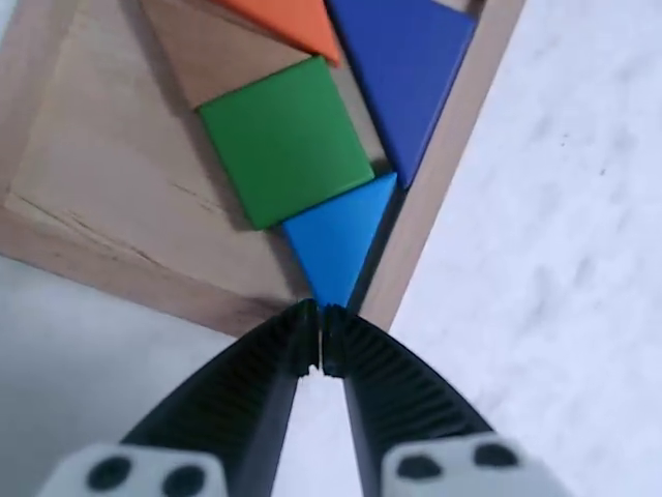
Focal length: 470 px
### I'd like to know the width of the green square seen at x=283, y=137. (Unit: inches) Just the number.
1.4

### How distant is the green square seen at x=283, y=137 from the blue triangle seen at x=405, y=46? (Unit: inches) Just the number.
1.5

